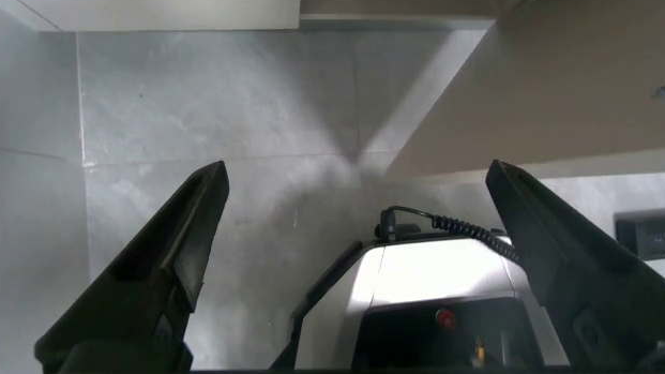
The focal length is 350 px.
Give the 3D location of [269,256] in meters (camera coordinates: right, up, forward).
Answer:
(-0.133, -0.145, 0.737)

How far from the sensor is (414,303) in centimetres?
52.3

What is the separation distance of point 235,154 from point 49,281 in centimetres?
37.5

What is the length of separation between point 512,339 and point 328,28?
64.5 centimetres

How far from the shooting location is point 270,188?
28.81 inches

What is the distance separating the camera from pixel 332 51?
0.744 m

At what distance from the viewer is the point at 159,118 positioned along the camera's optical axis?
0.698m

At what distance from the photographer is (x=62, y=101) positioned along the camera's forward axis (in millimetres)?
627

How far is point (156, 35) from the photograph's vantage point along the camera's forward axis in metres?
0.695

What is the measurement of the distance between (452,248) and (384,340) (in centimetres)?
16.9

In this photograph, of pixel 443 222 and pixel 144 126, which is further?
pixel 144 126

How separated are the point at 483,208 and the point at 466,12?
411 mm

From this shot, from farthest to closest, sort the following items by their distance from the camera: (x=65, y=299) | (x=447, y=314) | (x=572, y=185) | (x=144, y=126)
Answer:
(x=572, y=185) → (x=144, y=126) → (x=65, y=299) → (x=447, y=314)

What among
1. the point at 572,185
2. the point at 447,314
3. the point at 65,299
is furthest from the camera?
the point at 572,185

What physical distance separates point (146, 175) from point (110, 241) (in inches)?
5.82

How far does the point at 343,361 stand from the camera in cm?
50.7

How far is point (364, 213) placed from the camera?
0.757m

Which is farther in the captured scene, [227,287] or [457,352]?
[227,287]

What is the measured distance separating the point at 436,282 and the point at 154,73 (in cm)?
64.8

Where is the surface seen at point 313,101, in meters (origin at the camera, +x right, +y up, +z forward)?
(-0.041, 0.180, 0.739)

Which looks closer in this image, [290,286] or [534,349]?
[534,349]

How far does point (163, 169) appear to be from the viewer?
702 mm

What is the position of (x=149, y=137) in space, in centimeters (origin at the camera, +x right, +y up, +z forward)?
(-36.3, 9.8, 69.6)
